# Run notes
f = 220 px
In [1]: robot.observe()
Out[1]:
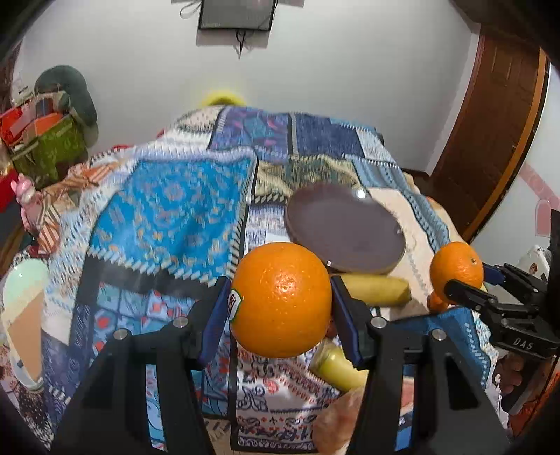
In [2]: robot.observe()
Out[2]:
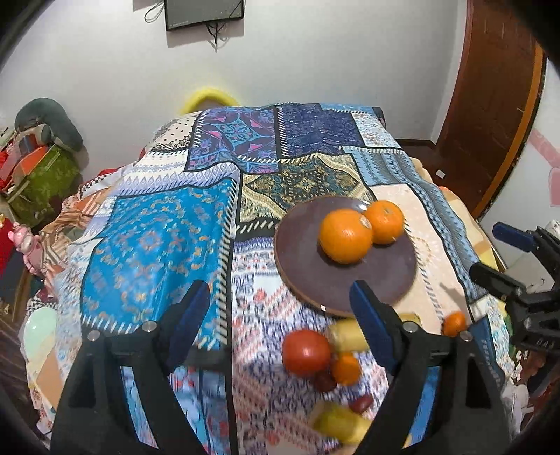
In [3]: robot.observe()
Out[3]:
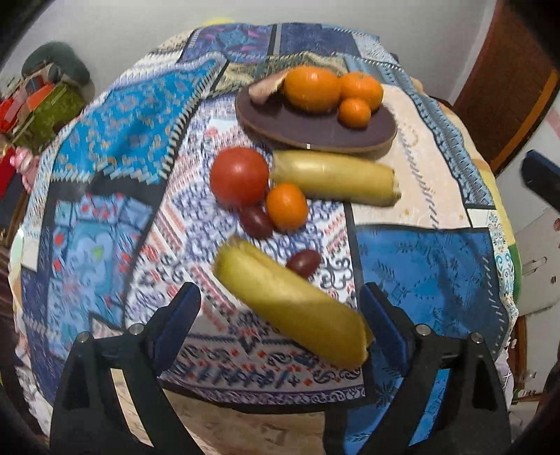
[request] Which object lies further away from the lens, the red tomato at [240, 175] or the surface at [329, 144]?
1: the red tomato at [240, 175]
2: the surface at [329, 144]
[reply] 2: the surface at [329, 144]
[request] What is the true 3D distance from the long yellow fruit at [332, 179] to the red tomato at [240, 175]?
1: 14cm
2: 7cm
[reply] 2: 7cm
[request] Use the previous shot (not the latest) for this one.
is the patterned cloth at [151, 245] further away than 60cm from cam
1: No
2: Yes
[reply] 1: No
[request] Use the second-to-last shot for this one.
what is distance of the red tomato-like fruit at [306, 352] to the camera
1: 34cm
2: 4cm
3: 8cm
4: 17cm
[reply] 4: 17cm
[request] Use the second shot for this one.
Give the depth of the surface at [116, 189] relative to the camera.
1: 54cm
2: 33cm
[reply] 2: 33cm
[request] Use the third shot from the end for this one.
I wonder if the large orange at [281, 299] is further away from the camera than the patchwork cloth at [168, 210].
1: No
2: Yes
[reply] 1: No
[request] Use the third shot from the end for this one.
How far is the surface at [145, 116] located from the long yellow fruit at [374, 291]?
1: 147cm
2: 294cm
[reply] 1: 147cm
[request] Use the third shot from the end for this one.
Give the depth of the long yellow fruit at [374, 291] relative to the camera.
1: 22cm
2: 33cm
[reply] 1: 22cm
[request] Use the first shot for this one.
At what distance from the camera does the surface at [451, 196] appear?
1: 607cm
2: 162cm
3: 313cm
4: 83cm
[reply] 2: 162cm
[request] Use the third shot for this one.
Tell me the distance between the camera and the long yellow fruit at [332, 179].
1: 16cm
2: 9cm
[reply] 1: 16cm
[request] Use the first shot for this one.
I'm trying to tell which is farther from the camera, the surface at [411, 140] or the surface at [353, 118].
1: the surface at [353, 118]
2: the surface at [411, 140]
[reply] 2: the surface at [411, 140]
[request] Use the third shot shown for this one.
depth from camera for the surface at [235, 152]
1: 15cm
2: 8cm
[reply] 1: 15cm
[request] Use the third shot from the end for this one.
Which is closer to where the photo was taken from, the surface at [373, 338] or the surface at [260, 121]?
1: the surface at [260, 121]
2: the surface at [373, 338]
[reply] 2: the surface at [373, 338]
